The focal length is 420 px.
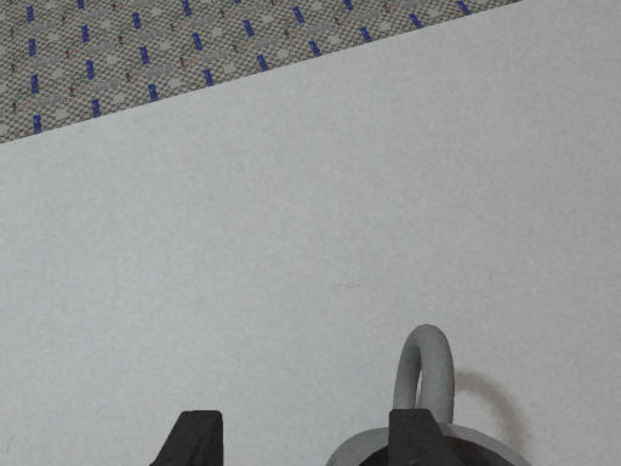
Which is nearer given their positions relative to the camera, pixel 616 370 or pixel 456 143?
pixel 616 370

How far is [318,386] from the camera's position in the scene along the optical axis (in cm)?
21.7

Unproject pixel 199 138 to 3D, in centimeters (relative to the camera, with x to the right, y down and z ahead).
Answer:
(-7.6, -6.4, 28.9)

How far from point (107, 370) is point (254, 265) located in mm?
95

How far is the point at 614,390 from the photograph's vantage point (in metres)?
0.21

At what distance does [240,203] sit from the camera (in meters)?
0.27

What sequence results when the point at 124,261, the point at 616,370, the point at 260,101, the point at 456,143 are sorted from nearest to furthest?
the point at 616,370 → the point at 124,261 → the point at 456,143 → the point at 260,101

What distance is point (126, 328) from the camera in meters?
0.23

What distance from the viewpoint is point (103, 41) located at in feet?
5.39

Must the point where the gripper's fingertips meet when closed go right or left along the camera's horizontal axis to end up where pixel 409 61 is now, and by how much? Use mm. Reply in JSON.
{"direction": "right", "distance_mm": 74}

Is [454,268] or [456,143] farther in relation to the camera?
[456,143]

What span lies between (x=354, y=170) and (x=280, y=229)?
6.3cm

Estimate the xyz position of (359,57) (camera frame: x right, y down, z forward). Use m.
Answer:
(0.037, -0.131, 0.316)

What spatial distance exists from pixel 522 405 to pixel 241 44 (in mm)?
1652

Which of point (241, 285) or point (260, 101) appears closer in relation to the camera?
point (241, 285)

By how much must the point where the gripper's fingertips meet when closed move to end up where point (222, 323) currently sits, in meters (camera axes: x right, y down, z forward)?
(-0.047, -0.004, 0.127)

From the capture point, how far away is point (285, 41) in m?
1.60

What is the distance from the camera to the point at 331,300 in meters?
0.24

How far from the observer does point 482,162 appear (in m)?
0.27

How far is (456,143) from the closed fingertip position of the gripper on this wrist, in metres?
0.23

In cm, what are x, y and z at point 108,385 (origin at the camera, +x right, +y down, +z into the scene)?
(-10.6, 8.0, 22.1)

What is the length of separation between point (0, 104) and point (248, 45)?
0.92 metres

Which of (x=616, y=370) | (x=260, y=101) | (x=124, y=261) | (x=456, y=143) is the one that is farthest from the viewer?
(x=260, y=101)

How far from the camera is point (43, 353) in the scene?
23.0cm

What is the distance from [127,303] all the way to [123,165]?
0.10 m

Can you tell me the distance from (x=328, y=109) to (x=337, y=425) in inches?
7.89
